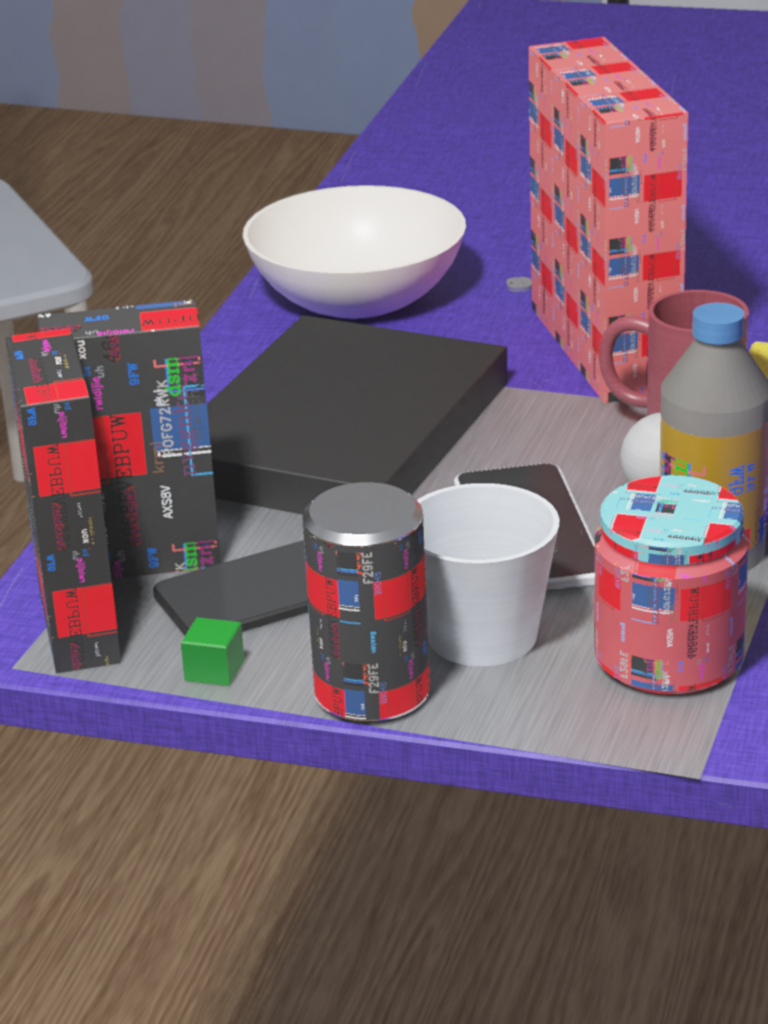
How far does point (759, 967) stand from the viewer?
7.937 ft

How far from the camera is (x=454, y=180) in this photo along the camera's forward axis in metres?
2.016

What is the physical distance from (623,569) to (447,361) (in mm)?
385

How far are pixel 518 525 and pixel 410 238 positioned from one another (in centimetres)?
51.5

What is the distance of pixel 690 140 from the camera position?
2.075 metres

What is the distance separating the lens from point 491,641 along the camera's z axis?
52.98 inches

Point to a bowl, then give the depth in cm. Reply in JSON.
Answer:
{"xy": [355, 244], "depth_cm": 185.6}

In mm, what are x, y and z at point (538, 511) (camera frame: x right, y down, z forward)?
(90, 0, 1368)

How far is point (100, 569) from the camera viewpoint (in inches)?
52.86

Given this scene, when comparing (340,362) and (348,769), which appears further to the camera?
(340,362)

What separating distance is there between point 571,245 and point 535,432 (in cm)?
14.5

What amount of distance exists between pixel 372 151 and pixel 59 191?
2.393 metres

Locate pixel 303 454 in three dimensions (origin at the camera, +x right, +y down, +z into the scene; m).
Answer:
(-0.053, -0.038, 1.529)

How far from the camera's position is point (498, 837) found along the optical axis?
2627 millimetres

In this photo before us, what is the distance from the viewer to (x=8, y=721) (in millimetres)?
1374

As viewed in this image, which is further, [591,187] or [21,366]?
[591,187]

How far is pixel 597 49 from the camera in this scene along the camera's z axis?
5.462 feet

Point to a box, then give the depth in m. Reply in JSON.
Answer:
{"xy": [64, 499], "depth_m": 1.316}

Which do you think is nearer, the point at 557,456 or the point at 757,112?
the point at 557,456
